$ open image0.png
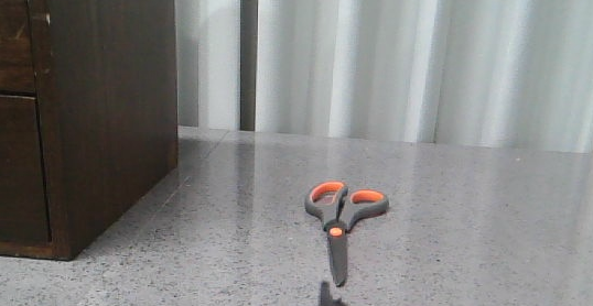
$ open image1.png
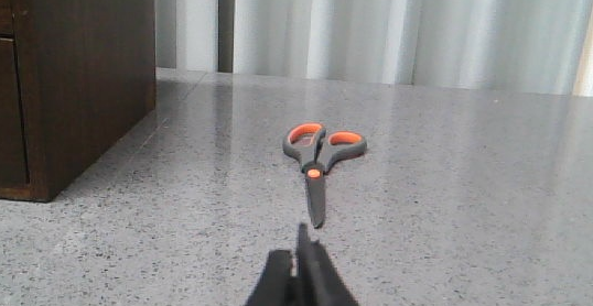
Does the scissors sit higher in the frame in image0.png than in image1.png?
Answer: No.
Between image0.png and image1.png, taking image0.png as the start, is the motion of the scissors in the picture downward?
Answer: No.
